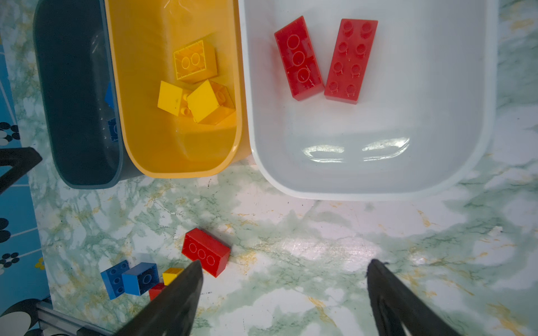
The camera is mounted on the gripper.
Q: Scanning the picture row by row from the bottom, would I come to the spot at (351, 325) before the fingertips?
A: yes
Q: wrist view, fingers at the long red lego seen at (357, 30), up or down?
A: up
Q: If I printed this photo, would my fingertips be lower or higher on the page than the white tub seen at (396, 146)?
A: lower
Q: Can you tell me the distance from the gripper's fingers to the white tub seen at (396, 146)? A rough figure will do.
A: 6in
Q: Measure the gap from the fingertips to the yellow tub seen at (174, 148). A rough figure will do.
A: 10in
